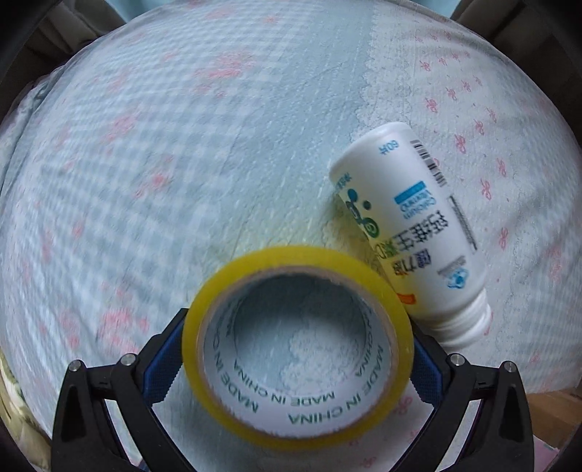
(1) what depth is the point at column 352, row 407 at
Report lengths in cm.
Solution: 8.2cm
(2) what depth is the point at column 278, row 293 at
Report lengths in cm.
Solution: 11.7cm
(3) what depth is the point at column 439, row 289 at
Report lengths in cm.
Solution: 7.2cm
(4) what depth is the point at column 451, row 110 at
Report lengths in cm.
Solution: 11.9cm
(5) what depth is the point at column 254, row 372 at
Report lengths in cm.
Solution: 11.3cm
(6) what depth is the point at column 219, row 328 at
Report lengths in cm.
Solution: 9.6cm
